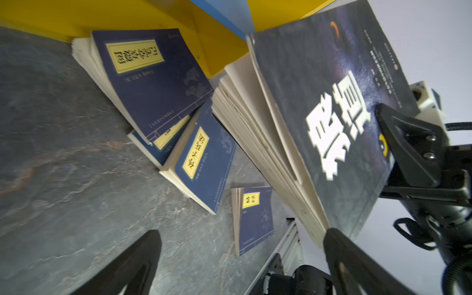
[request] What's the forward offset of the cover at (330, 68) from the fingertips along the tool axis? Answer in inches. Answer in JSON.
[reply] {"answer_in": 3.3}
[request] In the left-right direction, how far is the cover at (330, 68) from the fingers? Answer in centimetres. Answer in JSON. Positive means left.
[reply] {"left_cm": -7.5}
